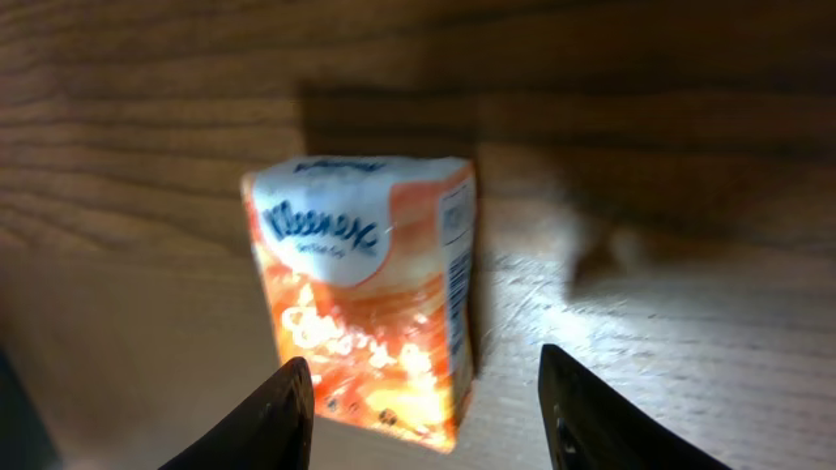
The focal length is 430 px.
### Fingertips to the orange-and-white Kleenex tissue pack at [361, 221]: how far, in meters? Return JSON.
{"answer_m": 0.039}

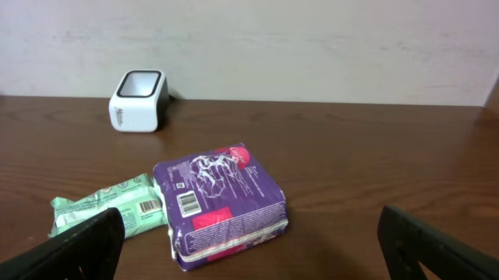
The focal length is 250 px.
### Fingertips to the green packet at [132, 195]: how far, in meters? Return JSON.
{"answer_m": 0.232}

